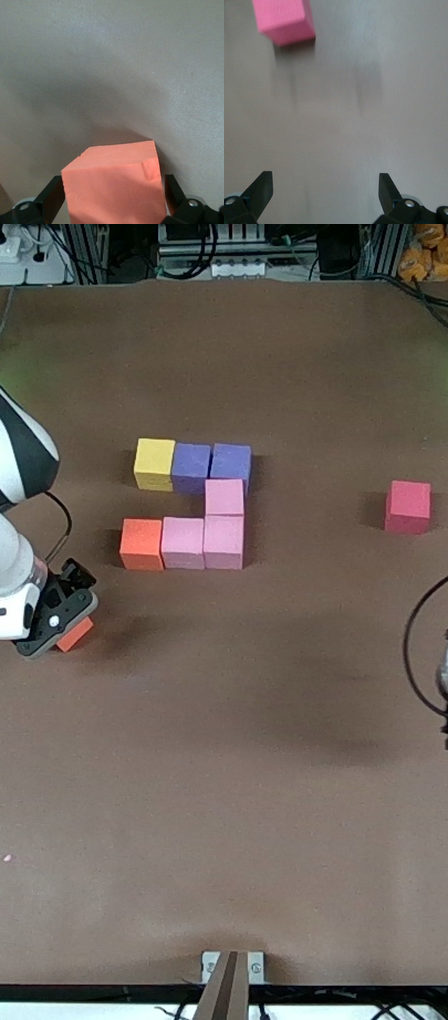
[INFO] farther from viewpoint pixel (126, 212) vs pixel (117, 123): Pixel (117, 123)
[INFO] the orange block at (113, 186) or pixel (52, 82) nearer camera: The orange block at (113, 186)
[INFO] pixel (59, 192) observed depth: 5.7 in
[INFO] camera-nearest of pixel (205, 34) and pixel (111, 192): Pixel (111, 192)
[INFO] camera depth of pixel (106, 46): 6.5 in
